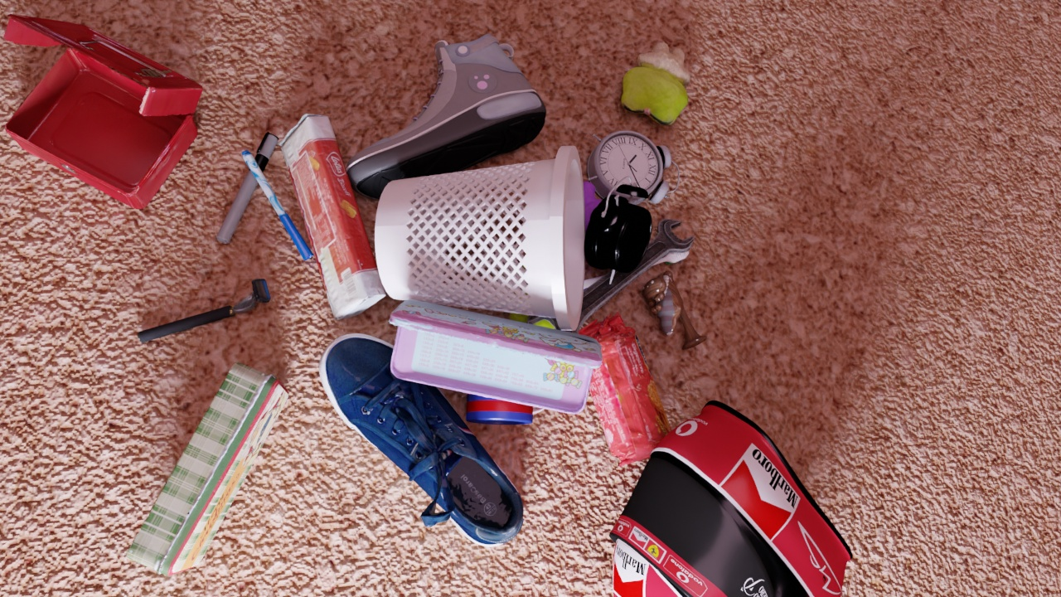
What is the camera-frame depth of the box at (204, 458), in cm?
76.4
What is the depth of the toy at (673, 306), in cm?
94.2
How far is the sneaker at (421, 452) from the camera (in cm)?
80.7
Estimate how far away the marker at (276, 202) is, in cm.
87.3
